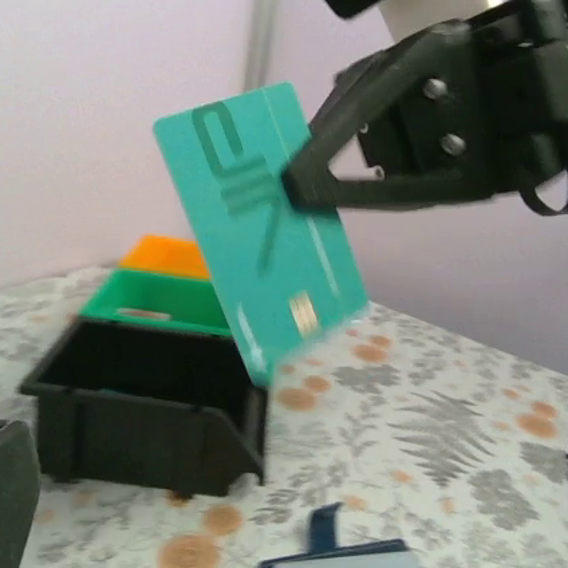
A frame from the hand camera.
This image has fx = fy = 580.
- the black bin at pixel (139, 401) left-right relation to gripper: left
